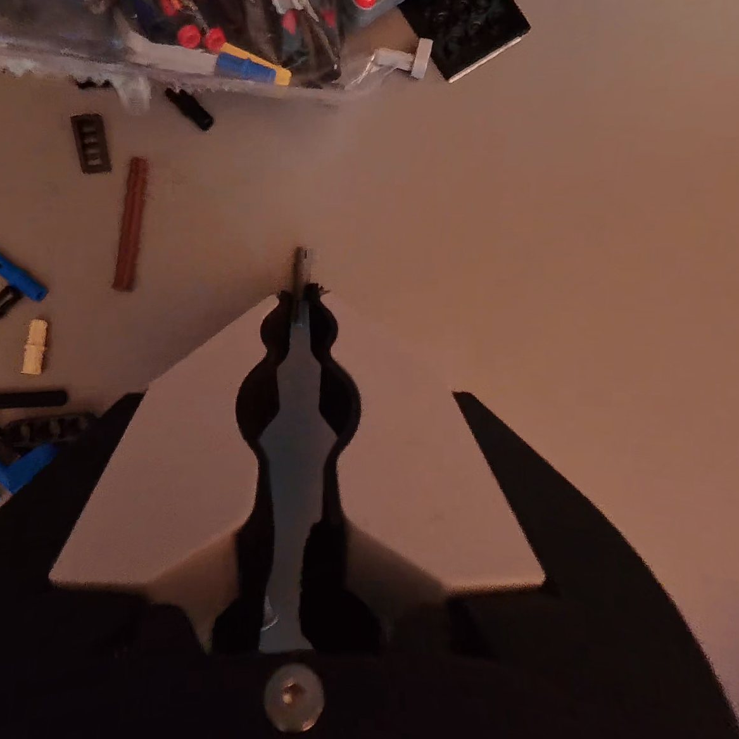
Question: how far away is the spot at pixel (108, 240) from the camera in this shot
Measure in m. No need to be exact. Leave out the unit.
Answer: 0.14

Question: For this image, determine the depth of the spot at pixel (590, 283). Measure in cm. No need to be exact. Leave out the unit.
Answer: 17

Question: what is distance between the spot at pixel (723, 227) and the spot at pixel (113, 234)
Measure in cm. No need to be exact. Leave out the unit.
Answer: 20

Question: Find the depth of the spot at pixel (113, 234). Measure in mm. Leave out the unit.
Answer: 141

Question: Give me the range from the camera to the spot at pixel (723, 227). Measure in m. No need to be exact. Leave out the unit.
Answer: 0.18

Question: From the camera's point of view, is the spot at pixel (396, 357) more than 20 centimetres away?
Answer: No.

